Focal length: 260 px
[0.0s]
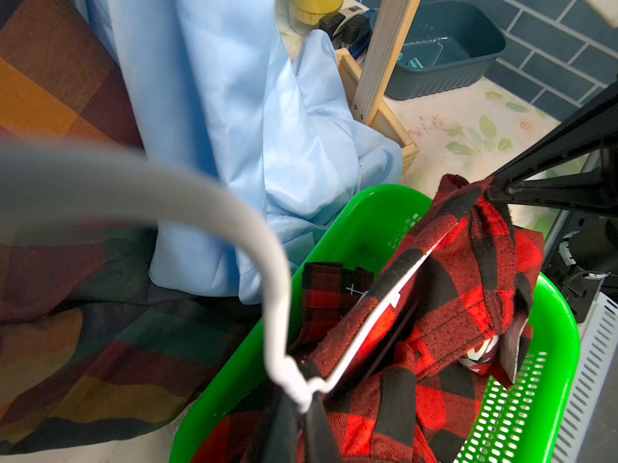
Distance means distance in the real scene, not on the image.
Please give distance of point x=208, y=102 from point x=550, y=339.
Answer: 0.372 m
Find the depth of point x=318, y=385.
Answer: 0.084 m
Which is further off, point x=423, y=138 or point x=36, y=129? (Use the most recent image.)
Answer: point x=423, y=138
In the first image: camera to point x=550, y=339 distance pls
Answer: 0.274 m
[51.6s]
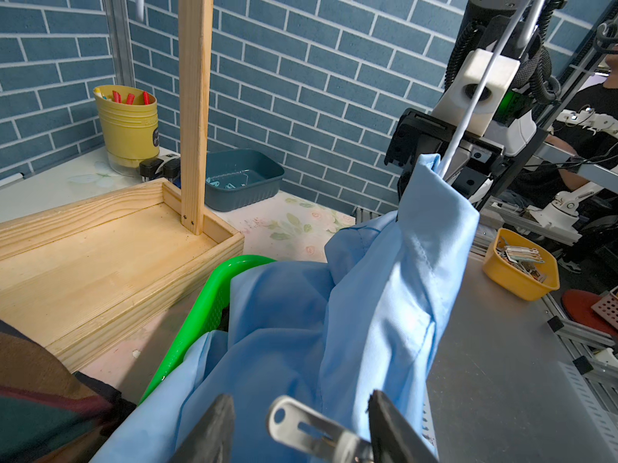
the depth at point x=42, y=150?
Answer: 0.558 m
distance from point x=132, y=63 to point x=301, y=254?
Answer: 0.675 m
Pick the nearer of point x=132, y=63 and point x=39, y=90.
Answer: point x=39, y=90
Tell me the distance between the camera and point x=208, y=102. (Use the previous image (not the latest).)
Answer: 0.087 m
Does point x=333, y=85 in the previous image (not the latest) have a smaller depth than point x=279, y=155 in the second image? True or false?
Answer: true
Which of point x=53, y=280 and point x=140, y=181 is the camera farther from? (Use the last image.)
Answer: point x=140, y=181
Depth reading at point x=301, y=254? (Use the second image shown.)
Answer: 0.576 m
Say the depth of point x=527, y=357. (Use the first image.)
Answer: 0.283 m
